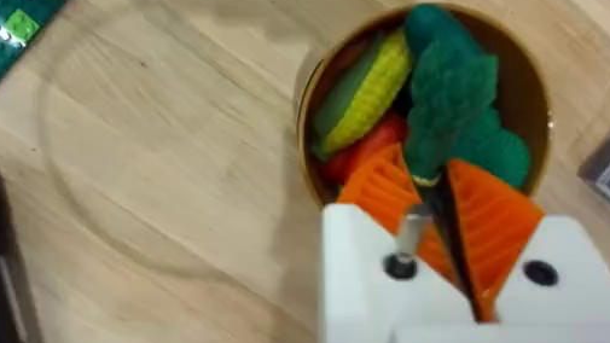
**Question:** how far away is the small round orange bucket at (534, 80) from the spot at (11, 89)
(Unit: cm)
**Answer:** 34.1 centimeters

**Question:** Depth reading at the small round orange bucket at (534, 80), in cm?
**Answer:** 24.8 centimeters

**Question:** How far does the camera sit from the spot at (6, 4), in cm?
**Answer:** 29.6 centimeters

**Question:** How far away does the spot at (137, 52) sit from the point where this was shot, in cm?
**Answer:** 31.5 centimeters

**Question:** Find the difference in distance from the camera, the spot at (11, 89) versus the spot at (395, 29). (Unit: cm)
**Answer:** 5.9 centimeters

